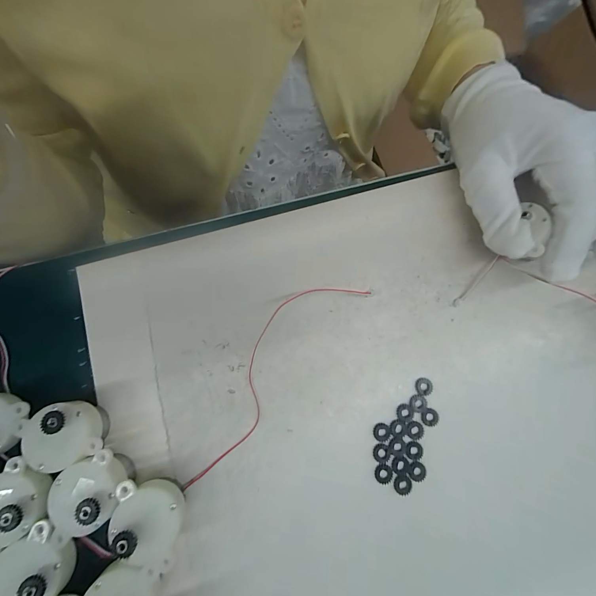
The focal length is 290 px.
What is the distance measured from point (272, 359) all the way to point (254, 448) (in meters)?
0.052

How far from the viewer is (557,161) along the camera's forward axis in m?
0.159

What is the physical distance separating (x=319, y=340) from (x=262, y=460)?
0.079 meters

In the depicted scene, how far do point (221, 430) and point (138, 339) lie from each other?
0.254 feet

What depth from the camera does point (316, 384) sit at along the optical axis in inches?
7.10

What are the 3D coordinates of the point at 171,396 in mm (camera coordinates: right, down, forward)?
(-76, 60, 173)

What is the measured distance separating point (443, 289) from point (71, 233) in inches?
10.71

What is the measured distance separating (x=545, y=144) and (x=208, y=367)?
0.236 meters

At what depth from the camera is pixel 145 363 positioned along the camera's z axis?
0.178 m

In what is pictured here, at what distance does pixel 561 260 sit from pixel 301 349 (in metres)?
0.159

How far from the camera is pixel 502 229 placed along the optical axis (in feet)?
0.562

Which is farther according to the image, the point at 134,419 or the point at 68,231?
the point at 68,231

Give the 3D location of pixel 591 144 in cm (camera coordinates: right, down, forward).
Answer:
(16.0, -8.4, 15.6)

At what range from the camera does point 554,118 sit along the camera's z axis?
162 millimetres

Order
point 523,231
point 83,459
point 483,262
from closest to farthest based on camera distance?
point 83,459
point 523,231
point 483,262

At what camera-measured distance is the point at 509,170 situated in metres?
0.176

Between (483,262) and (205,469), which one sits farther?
(483,262)

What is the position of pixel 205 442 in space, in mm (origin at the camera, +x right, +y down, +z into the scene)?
(-55, 86, 170)

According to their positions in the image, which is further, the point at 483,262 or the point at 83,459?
the point at 483,262

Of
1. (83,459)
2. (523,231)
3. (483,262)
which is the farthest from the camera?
(483,262)

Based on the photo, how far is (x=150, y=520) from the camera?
0.458ft

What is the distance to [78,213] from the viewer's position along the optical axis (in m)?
0.219

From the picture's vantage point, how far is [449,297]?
0.638 feet
